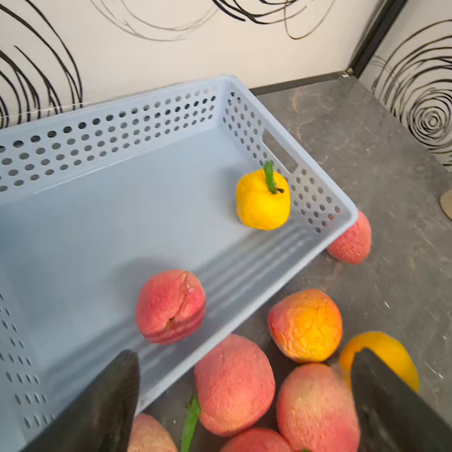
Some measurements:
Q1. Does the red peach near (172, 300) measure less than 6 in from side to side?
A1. yes

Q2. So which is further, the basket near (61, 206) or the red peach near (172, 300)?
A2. Of the basket near (61, 206) and the red peach near (172, 300), the one with the larger depth is the basket.

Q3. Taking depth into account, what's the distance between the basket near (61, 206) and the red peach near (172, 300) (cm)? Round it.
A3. The Euclidean distance from the basket near (61, 206) to the red peach near (172, 300) measures 17 cm.

